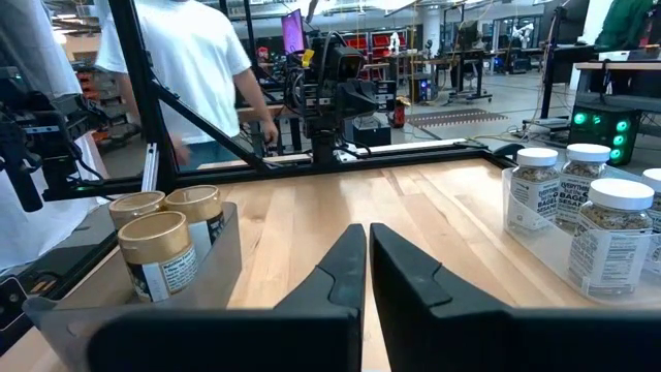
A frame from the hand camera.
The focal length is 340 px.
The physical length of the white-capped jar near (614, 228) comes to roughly 4 in.
